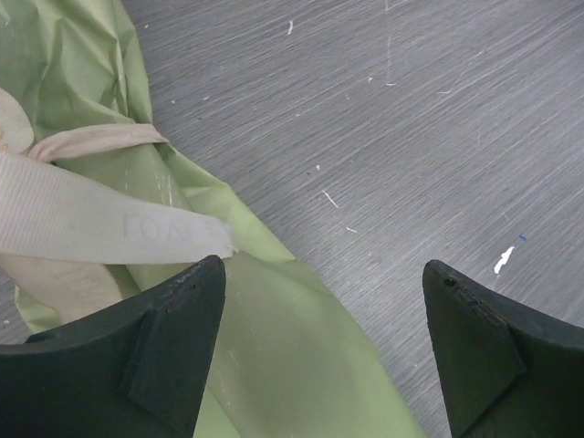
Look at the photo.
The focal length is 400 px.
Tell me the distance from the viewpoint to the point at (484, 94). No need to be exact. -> 33cm.
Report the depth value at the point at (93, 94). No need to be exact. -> 22cm.
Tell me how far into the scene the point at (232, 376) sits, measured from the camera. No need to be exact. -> 19cm.
